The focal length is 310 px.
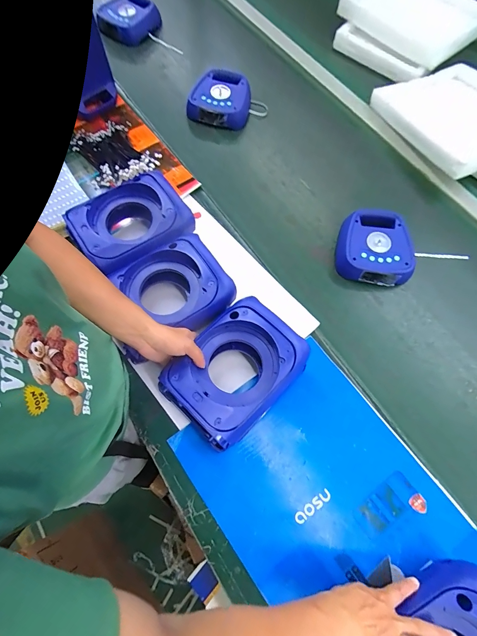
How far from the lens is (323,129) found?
0.861 meters

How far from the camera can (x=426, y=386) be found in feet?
2.010

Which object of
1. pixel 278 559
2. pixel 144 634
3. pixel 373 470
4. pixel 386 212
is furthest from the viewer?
pixel 386 212

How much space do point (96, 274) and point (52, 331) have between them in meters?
0.146

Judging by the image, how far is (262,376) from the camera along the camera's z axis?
523 millimetres

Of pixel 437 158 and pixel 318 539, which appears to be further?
pixel 437 158

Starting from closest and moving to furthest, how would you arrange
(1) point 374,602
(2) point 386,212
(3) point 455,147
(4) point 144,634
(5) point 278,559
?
(4) point 144,634, (1) point 374,602, (5) point 278,559, (2) point 386,212, (3) point 455,147

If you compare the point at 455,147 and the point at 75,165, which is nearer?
the point at 75,165

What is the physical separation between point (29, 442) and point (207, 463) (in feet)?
1.150

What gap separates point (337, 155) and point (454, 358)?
22.11 inches

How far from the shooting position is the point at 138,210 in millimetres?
631

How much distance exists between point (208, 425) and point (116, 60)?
960mm

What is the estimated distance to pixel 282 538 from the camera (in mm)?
494

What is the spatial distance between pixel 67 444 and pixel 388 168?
2.898 ft

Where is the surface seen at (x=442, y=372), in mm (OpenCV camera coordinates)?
(405, 112, 616)

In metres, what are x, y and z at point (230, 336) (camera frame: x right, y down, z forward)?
(-0.015, 0.034, 0.541)

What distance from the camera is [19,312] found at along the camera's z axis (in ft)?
0.887

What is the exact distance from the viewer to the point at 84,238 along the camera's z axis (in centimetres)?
56.5

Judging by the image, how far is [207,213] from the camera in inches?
28.15

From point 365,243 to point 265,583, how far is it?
2.151 feet

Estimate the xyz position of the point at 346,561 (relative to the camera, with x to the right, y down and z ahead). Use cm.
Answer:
(17.5, 39.4, 48.1)

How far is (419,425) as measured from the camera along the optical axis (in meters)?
0.596

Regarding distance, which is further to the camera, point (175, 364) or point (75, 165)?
point (75, 165)
